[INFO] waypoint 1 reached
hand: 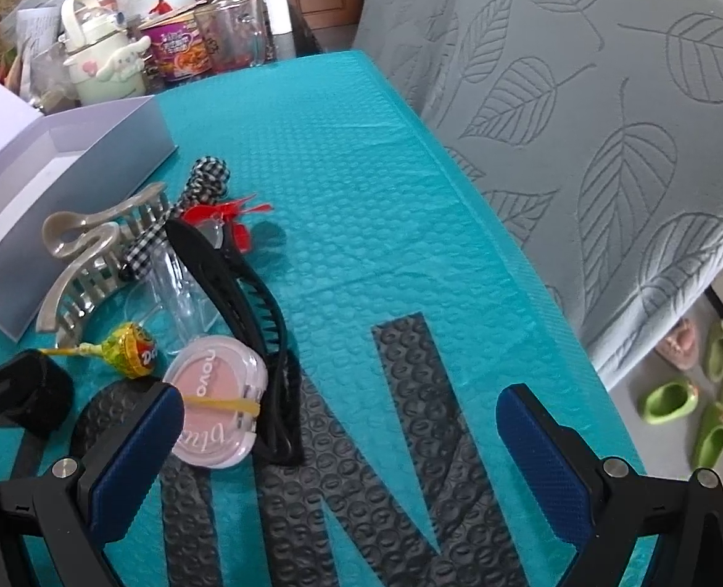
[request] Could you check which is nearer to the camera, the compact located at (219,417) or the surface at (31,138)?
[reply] the compact located at (219,417)
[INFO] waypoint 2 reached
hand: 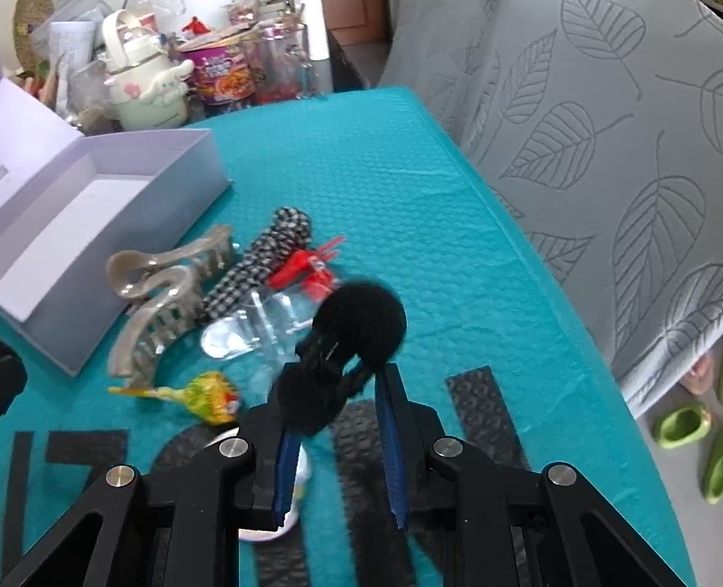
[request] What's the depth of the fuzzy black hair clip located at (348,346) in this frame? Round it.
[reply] about 10 centimetres
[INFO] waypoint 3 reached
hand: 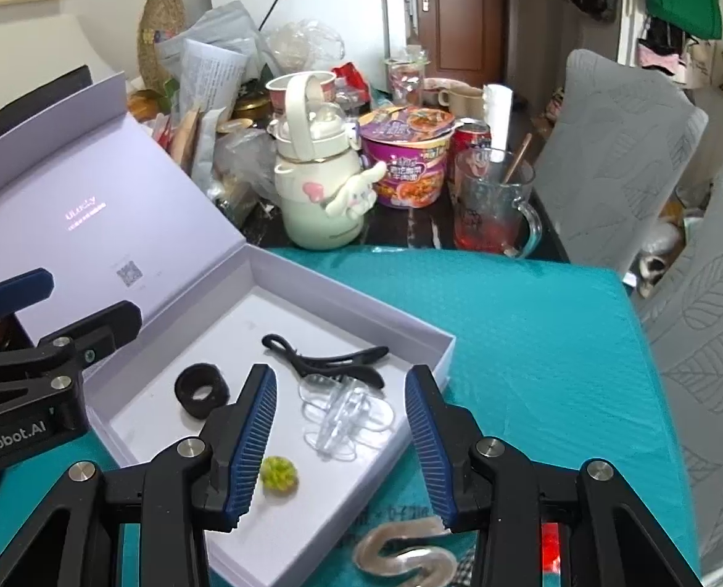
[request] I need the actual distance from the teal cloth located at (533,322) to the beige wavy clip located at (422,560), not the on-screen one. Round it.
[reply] about 23 centimetres
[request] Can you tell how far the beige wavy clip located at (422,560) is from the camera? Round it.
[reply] about 18 centimetres
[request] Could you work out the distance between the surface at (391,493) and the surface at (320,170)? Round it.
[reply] about 30 centimetres
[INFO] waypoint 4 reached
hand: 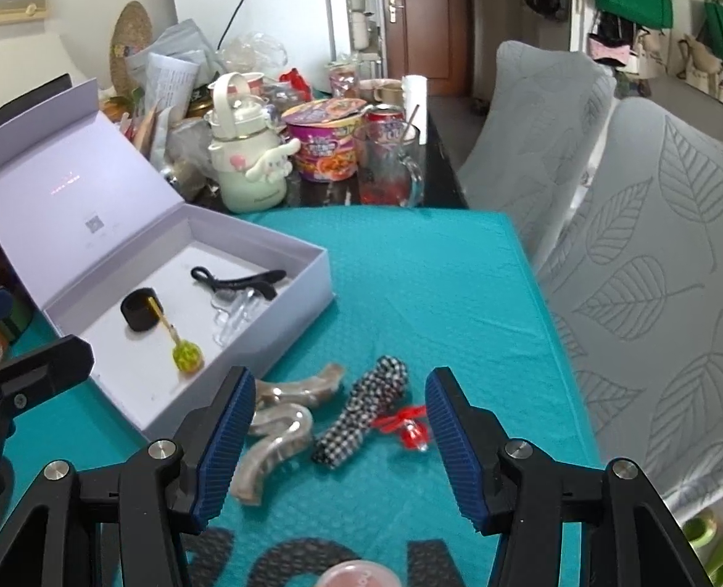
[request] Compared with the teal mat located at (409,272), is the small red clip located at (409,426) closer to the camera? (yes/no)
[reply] yes
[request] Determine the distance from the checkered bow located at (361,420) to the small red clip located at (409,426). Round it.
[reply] about 3 centimetres
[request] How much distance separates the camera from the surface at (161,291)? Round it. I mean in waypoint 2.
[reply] about 20 centimetres
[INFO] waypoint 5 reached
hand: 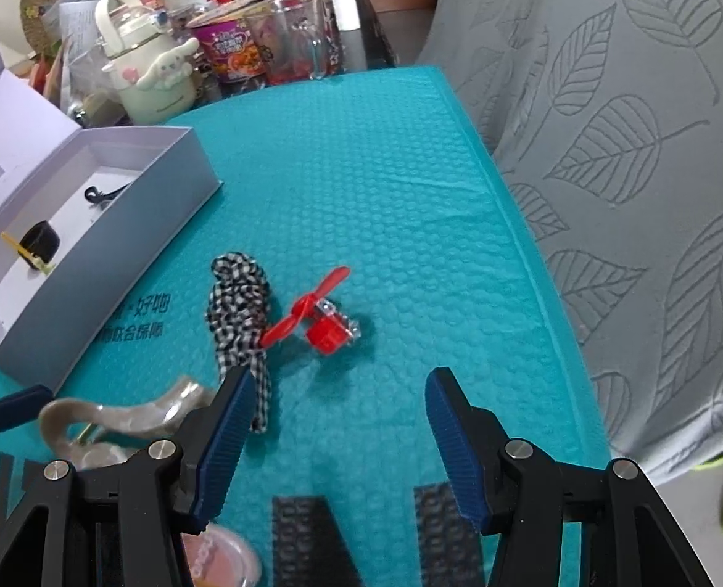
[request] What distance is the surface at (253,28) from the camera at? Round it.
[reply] about 31 centimetres
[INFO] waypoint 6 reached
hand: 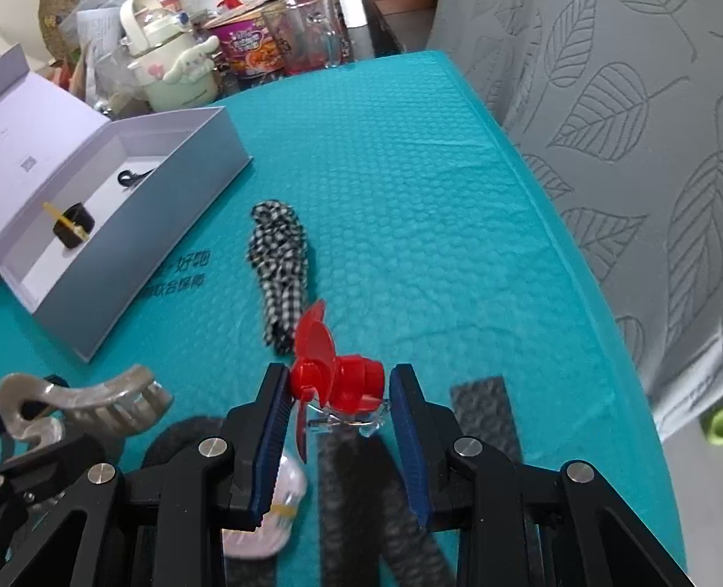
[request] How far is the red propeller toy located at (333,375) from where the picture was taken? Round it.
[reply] about 11 centimetres
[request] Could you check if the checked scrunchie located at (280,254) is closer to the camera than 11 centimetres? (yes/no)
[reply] no
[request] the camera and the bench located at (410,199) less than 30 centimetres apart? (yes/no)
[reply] yes
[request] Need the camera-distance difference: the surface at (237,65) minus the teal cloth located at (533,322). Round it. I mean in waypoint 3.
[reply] about 12 centimetres
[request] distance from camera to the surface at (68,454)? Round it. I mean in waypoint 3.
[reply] about 25 centimetres
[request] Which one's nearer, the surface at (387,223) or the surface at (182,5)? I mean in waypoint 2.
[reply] the surface at (387,223)
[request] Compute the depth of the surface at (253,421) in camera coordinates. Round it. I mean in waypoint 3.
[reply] about 9 centimetres
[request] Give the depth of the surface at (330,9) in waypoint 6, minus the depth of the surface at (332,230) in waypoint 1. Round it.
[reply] 13 centimetres
